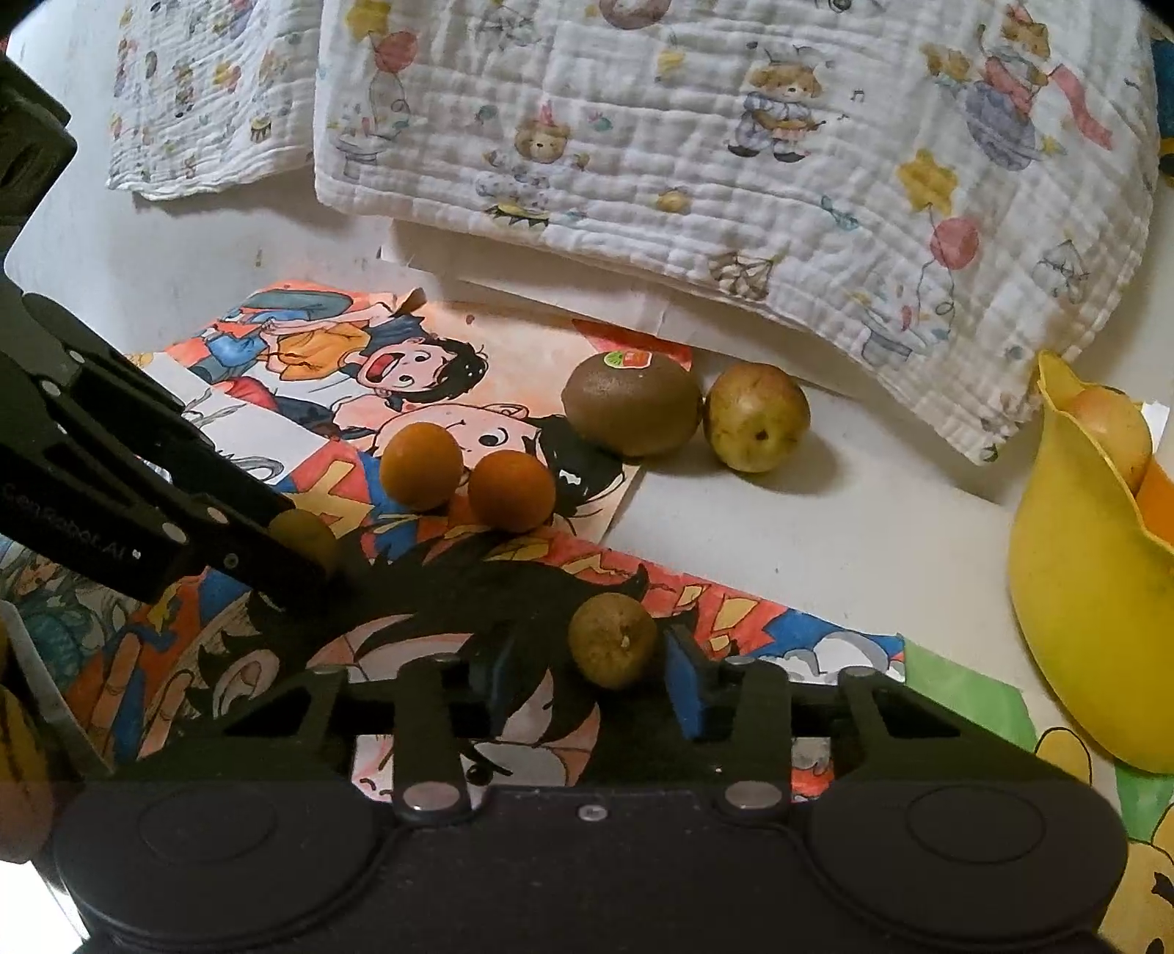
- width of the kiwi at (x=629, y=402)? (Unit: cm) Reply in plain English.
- Side to side, the width of the kiwi at (x=629, y=402) is about 6.3 cm.
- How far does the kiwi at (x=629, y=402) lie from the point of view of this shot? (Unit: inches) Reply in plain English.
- Relative to the camera, the kiwi at (x=629, y=402) sits at a depth of 9.3 in.
